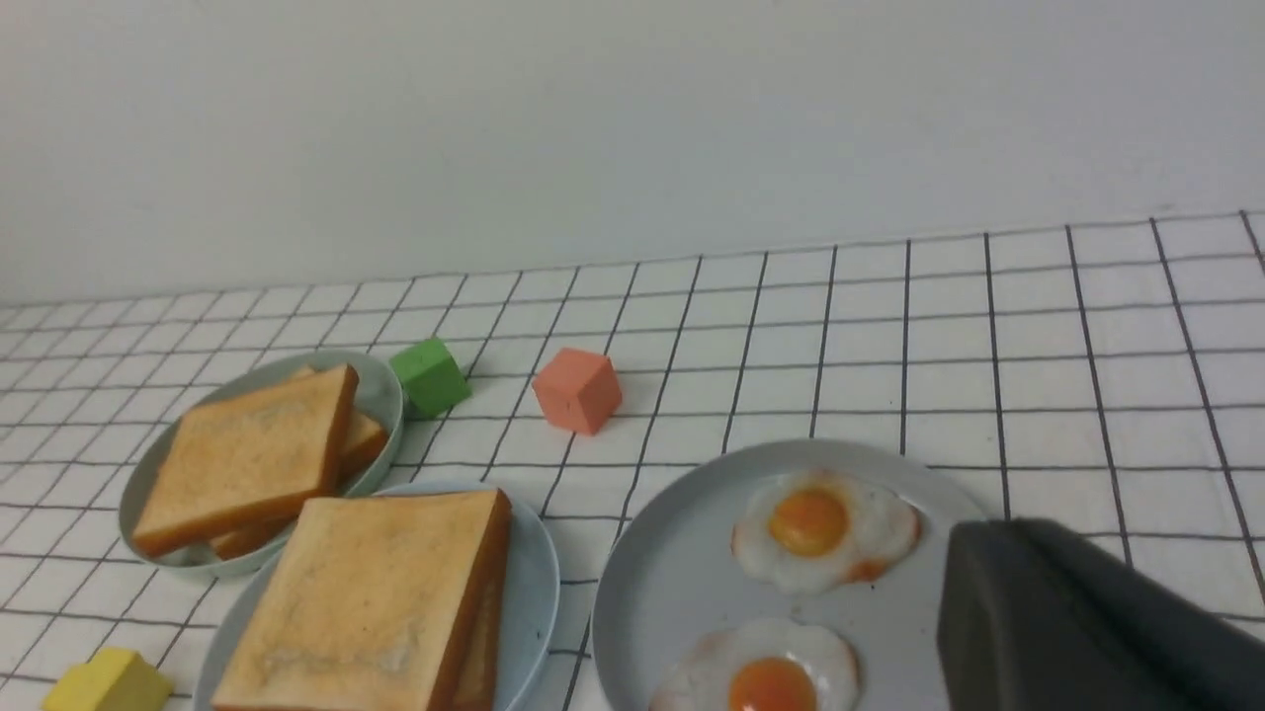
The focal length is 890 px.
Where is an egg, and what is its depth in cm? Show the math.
Pixel: (827, 529)
Opposite edges: (730, 546), (917, 514)
Size in the image = sqrt((917 - 730)^2 + (546 - 514)^2) = 190 px
Actual size: about 9.0 cm
Distance = focal length * actual size / size in the image = 890 * 9.0 / 190 = 42.2 cm
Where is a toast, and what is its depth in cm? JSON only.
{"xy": [257, 445], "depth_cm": 55.6}
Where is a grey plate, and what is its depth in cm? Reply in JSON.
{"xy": [678, 593], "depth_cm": 43.4}
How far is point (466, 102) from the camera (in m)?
0.61
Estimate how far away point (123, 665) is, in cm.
44.8
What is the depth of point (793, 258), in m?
0.62
